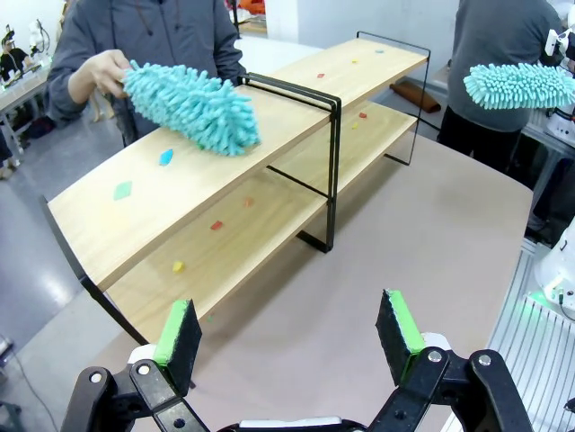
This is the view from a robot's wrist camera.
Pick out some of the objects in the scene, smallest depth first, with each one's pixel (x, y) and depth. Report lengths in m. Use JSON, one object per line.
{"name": "wooden two-tier shelf", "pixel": [164, 220], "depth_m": 0.335}
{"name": "green paper scrap", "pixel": [123, 190], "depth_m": 0.374}

